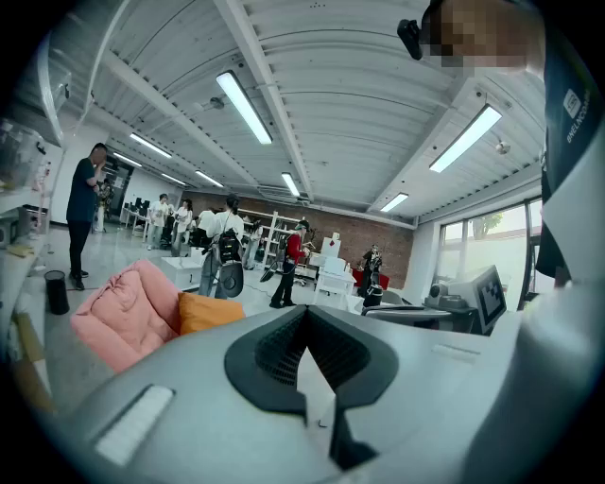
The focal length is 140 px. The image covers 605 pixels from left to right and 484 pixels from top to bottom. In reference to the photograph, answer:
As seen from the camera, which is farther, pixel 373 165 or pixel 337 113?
pixel 373 165

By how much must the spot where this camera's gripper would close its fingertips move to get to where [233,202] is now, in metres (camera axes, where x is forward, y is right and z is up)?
(1.571, -0.892, 0.498)

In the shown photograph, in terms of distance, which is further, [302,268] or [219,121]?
[302,268]

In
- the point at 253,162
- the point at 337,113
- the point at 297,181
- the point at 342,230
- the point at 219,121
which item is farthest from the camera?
the point at 342,230

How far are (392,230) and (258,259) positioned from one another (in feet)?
15.47

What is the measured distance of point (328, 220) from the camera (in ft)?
15.58

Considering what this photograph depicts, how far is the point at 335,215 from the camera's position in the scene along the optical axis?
474.6cm

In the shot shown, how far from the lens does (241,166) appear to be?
3586mm

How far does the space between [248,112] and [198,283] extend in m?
2.51

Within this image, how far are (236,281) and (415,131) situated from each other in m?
2.97

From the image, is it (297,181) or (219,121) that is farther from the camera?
(297,181)

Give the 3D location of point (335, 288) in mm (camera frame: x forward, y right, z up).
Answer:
(2216, 511, -833)

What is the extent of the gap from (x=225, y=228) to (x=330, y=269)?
165.0 cm

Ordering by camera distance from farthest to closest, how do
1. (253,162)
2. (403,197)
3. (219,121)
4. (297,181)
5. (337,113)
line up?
(297,181) > (253,162) > (403,197) > (219,121) > (337,113)

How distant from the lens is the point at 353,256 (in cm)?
453.2

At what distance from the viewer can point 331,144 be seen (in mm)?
2112

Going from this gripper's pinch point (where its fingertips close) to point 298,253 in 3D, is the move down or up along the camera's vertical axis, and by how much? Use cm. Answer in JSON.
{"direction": "down", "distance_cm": 19.4}

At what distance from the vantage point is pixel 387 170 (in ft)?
7.73

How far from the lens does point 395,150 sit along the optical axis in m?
1.79

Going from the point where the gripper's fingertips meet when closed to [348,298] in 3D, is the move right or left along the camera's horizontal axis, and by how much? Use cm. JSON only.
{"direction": "right", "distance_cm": 38.8}

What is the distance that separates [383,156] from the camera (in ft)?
6.64

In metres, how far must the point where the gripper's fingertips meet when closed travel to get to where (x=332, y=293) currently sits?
3.87

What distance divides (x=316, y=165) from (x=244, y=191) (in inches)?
131.89

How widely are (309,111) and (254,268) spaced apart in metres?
4.21

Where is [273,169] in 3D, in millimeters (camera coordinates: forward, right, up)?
(3474, -781, 1777)

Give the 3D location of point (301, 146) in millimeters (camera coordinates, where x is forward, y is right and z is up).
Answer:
(2362, -47, 1668)

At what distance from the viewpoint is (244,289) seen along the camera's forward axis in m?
2.62
